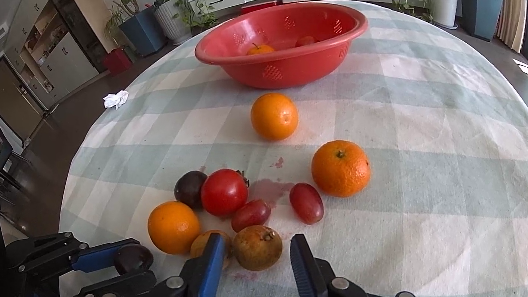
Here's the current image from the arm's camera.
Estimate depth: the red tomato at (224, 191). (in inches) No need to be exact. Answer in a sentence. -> Its depth is about 6 in.
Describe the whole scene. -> A table with a pale checked cloth holds several loose fruits, including orange and brownish round ones, a shiny red one with a green stem and some small reddish oval ones. A red plastic basket sits toward the far side, and dark gripper parts with blue pads show at the bottom. Potted plants and a kitchen-like area are visible in the background.
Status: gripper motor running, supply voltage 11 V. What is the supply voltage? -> The supply voltage is 11 V.
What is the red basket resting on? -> The red basket is resting on a table covered with a checked cloth.
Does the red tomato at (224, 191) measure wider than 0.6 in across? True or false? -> true
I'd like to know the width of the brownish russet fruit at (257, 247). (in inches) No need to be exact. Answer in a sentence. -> That'd be about 1 in.
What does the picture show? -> The picture shows a robotic gripper near assorted fruit on a checked tablecloth, with a red basket behind.
